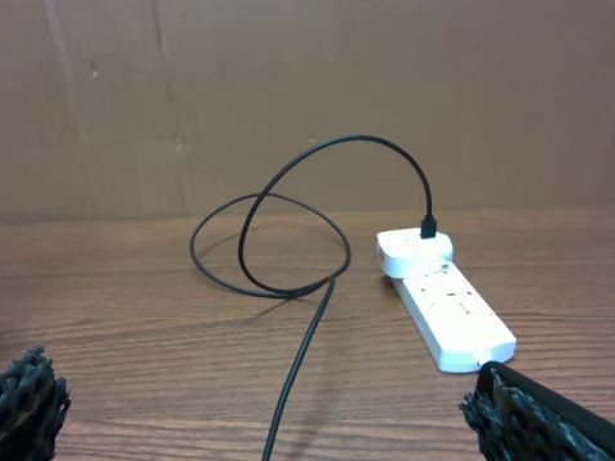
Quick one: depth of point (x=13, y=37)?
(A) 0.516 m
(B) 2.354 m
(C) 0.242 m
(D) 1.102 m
A
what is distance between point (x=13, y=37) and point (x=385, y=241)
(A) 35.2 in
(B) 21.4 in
B
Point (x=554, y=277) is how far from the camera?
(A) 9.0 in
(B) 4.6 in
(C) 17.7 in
C
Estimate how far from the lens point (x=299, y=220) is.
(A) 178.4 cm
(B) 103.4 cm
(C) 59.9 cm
C
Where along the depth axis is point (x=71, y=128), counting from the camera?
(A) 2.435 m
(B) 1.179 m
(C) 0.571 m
C
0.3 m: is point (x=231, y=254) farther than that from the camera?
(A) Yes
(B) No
A
